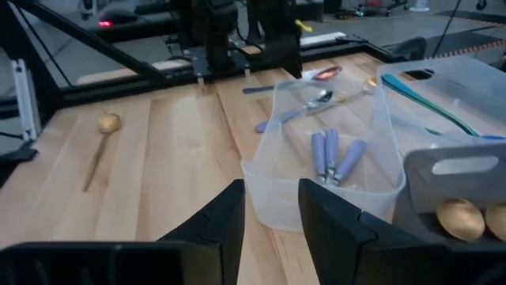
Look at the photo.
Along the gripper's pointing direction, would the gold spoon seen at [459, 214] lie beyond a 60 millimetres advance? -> yes
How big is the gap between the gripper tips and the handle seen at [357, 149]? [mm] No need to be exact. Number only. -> 270
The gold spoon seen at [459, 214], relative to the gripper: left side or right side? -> right
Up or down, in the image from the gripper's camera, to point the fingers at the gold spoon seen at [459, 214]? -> down
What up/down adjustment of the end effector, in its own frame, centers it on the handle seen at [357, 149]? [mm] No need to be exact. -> down: 72
